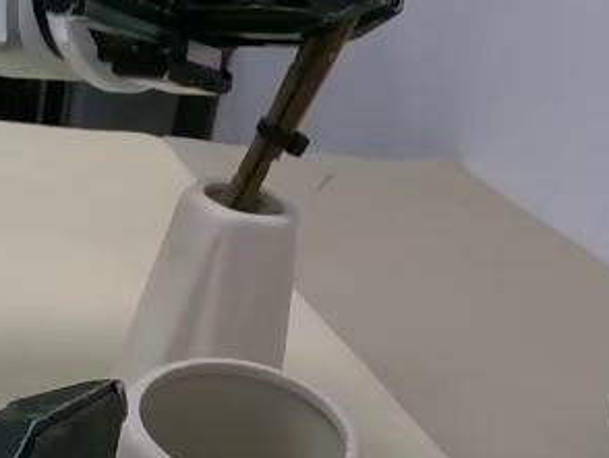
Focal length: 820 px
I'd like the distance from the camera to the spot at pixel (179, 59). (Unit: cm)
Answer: 29.8
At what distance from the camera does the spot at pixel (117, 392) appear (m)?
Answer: 0.098
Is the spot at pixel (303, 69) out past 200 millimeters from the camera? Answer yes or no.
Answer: yes
